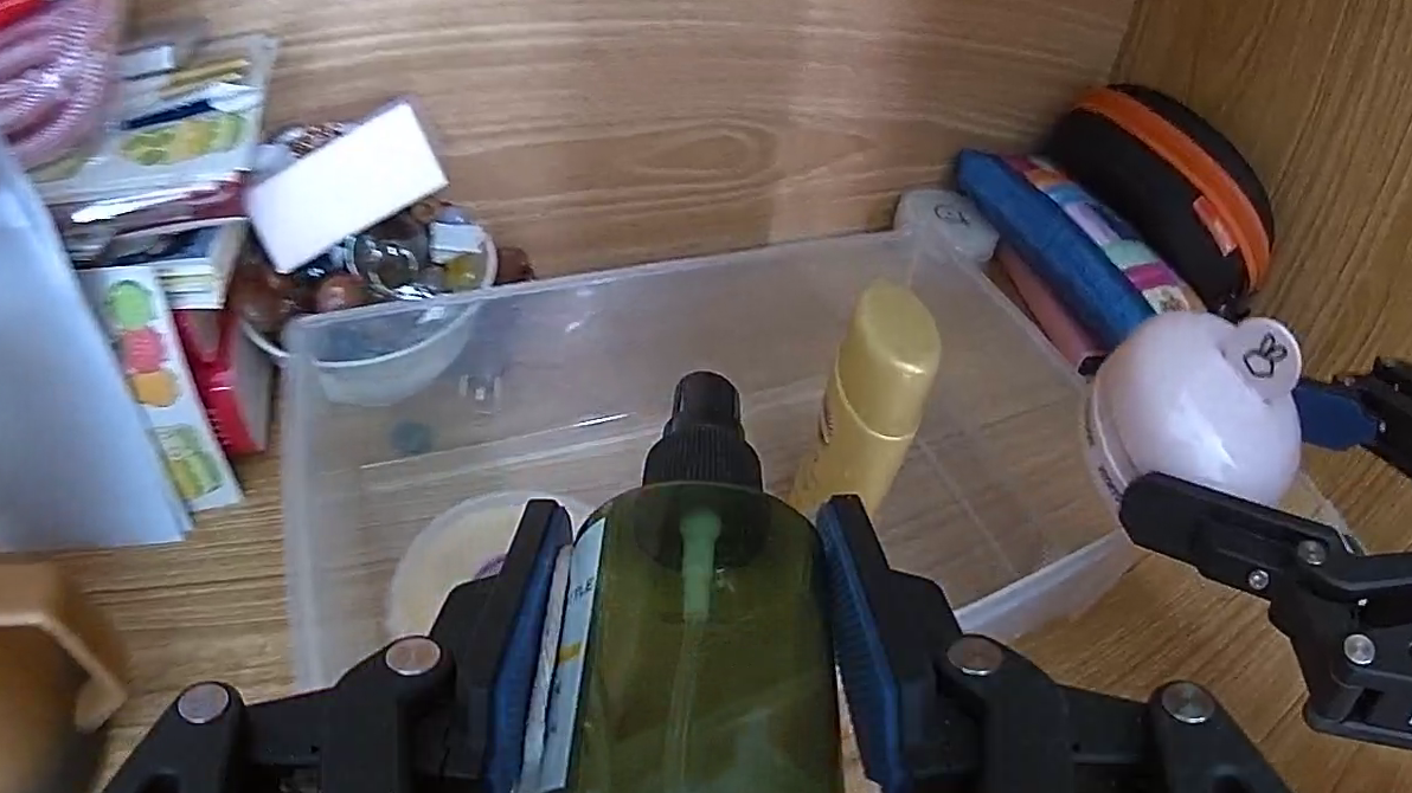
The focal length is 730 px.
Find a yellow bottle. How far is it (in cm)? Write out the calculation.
Location: (877, 399)
Edge pixels: (826, 388), (922, 421)
Size in the image = √((922 - 826)² + (421 - 388)²) = 102 px
Actual size ≈ 2.9 cm
Depth = focal length × actual size / size in the image = 730 × 2.9 / 102 = 20.8 cm
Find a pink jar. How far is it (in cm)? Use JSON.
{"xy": [1201, 417], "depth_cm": 13.3}
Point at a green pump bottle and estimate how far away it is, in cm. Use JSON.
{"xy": [699, 707], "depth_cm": 7.6}
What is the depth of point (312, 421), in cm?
20.1
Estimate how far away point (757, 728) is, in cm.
7.6
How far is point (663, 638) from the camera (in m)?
0.084
